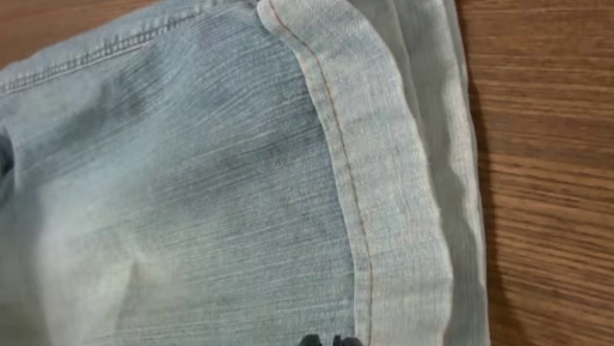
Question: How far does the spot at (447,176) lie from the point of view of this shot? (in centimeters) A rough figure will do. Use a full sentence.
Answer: The distance between the lens and the spot at (447,176) is 15 cm.

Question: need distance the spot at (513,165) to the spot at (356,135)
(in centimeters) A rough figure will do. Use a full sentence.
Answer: Measured in 3D, the distance from the spot at (513,165) to the spot at (356,135) is 6 cm.

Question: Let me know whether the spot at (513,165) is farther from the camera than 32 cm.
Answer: no

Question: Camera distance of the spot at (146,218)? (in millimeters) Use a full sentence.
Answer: Along the camera's viewing axis, the spot at (146,218) is 227 mm out.

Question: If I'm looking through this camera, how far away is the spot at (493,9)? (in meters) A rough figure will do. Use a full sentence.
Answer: Along the camera's viewing axis, the spot at (493,9) is 0.15 m out.

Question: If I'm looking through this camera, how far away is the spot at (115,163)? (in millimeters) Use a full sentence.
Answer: Measured from the camera, the spot at (115,163) is 246 mm away.

